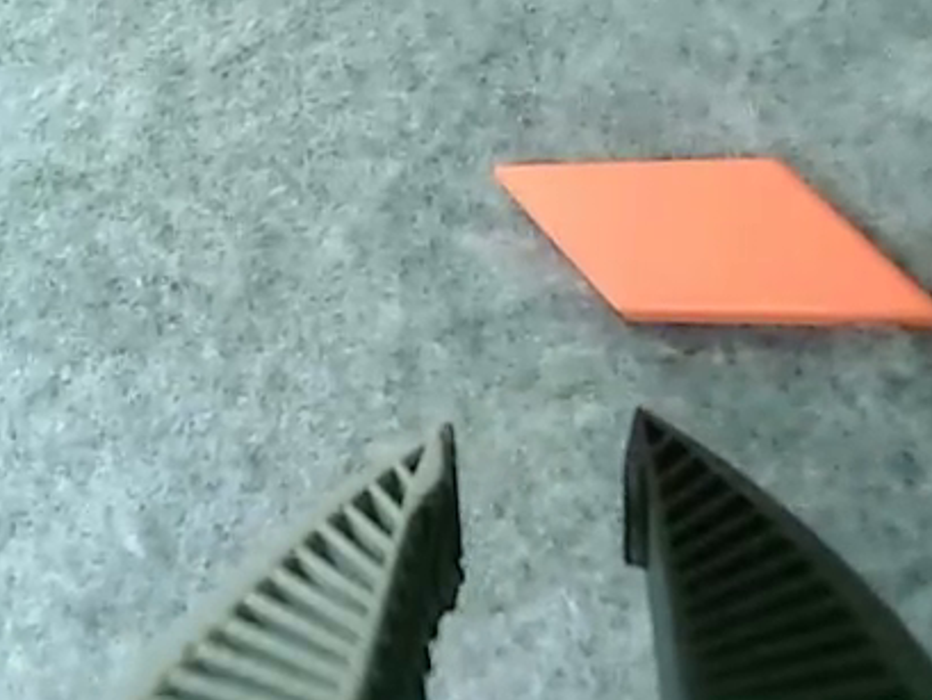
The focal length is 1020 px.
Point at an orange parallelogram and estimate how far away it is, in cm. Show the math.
Pixel: (721, 240)
Edges: (719, 324), (721, 158)
Span in pixels = √((721 − 719)² + (324 − 158)²) = 166 px
Real span ≈ 2.5 cm
Depth = focal length × real span ÷ span in pixels = 1020 × 2.5 ÷ 166 = 15.4 cm
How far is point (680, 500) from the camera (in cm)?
11.3
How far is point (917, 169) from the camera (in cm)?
15.3
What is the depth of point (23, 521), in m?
0.188
